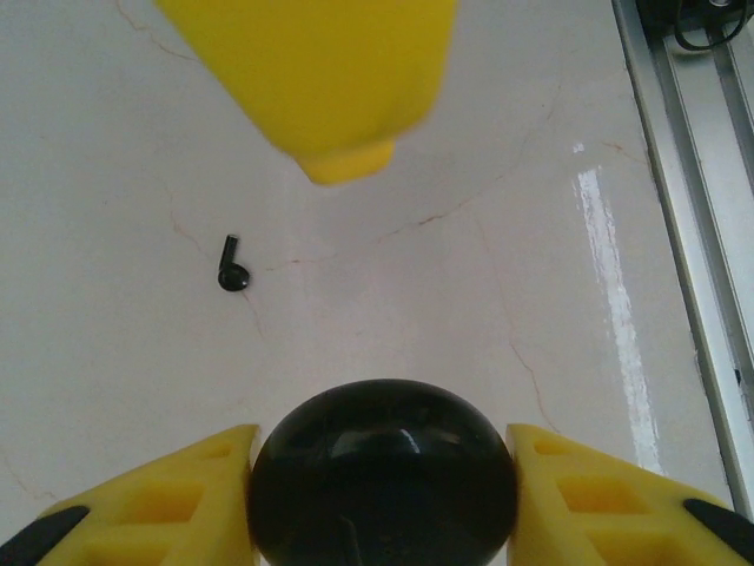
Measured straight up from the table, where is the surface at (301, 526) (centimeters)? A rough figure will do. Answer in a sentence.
Its height is 17 centimeters.
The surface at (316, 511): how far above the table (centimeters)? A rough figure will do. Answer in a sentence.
It's 17 centimeters up.
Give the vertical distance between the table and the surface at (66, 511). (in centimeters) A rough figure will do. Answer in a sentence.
Its height is 19 centimeters.
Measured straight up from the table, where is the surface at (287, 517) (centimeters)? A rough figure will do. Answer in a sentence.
Its height is 17 centimeters.
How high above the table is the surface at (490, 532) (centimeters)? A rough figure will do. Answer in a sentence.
Its height is 16 centimeters.
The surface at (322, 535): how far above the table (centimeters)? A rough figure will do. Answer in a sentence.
It's 17 centimeters up.
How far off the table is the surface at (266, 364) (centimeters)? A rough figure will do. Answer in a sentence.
Its height is 0 centimeters.
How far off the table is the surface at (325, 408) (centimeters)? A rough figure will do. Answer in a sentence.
It's 17 centimeters up.
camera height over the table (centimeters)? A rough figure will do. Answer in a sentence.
The camera is at 24 centimeters.
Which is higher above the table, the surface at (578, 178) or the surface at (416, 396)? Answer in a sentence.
The surface at (416, 396) is higher.
